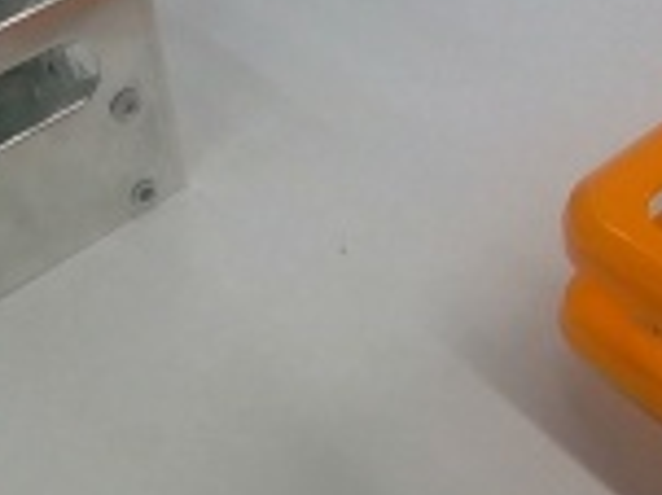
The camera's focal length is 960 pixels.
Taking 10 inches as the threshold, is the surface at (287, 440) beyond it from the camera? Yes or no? No
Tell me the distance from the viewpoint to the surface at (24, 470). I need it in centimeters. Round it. About 21 centimeters.
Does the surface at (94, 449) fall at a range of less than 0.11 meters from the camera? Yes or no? No
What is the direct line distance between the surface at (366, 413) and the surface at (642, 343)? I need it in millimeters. They're about 60 millimeters apart.
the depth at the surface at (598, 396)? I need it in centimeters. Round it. That's 22 centimeters.
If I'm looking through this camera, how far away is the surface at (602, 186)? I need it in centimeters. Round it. That's 20 centimeters.
